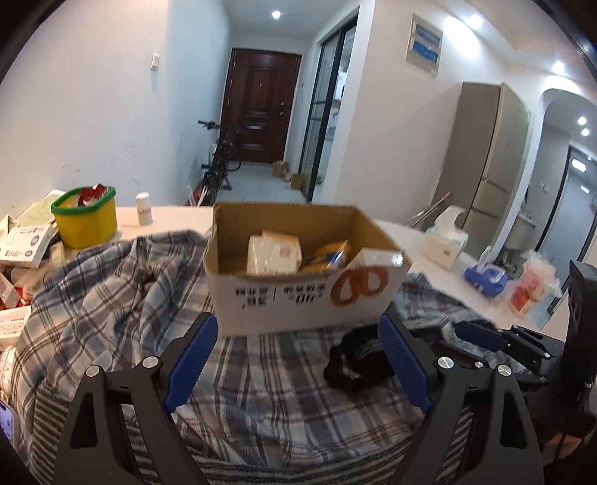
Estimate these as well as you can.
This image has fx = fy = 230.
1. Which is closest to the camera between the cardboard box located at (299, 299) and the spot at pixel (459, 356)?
The spot at pixel (459, 356)
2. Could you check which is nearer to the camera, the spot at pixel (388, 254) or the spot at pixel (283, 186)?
The spot at pixel (388, 254)
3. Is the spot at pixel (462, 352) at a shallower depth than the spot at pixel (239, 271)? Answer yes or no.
Yes
